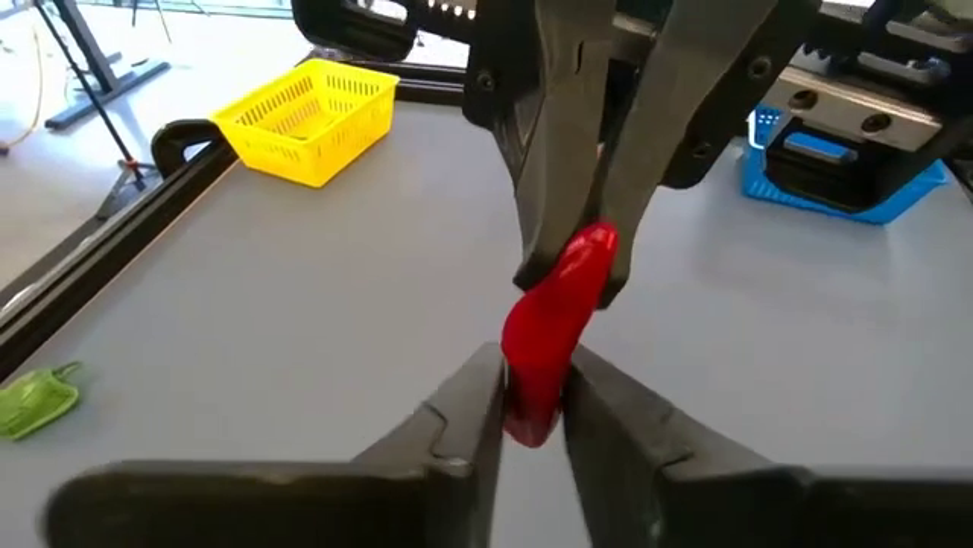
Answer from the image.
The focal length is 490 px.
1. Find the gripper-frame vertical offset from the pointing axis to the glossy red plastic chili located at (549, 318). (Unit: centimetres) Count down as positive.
-2.1
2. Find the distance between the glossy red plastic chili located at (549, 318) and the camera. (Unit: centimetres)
8.3
